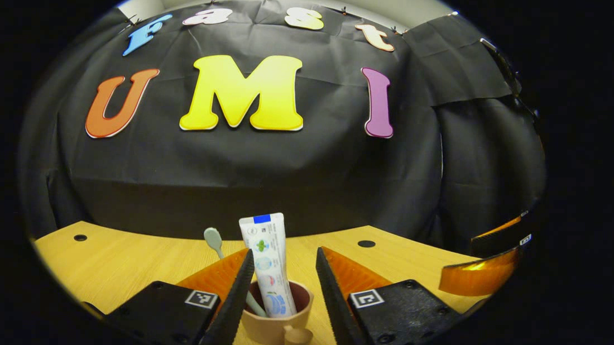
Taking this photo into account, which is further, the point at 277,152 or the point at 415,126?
the point at 415,126

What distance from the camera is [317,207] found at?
523 mm

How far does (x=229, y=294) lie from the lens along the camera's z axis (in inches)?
2.61

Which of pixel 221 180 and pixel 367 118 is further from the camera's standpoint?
pixel 367 118

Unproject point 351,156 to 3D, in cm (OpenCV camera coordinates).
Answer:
(14.2, -5.9, 54.9)

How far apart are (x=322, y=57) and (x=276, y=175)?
0.50 m

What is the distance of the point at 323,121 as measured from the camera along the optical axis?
1.688 feet

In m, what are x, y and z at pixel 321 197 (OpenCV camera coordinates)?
(0.043, 0.083, 0.524)

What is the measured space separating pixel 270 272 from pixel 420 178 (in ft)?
2.43

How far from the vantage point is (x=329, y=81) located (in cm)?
51.8

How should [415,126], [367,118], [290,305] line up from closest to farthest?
[290,305]
[367,118]
[415,126]

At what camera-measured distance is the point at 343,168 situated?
0.54 metres

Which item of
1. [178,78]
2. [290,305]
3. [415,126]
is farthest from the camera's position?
[415,126]

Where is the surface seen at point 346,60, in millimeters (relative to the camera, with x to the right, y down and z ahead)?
(165, -483, 545)

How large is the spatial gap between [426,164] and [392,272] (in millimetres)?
576

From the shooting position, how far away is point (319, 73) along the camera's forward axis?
509 millimetres

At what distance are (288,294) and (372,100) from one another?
64.0 centimetres

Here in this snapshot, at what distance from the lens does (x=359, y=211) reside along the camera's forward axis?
586mm

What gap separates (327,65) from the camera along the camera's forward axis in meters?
0.52

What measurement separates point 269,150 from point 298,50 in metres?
0.43

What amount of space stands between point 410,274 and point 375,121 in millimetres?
517

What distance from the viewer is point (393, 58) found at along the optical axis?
1.950ft

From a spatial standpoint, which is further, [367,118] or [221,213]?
[367,118]
